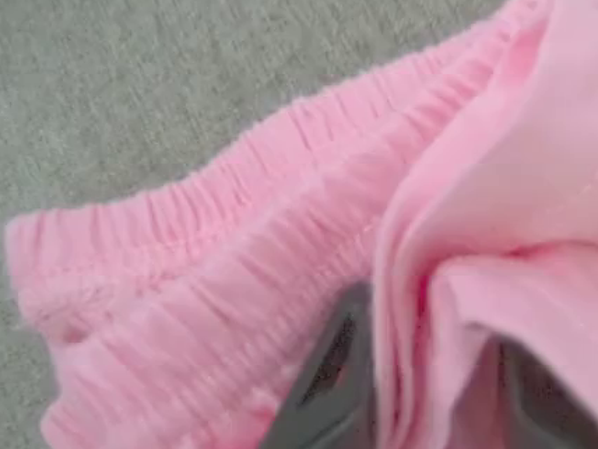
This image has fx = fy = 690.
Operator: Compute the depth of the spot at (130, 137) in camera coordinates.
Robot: 5.9 in.
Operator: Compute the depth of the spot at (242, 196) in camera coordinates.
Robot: 5.0 in.
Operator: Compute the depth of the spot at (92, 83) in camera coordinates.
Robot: 6.1 in.
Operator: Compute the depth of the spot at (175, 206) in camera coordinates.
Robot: 5.2 in.
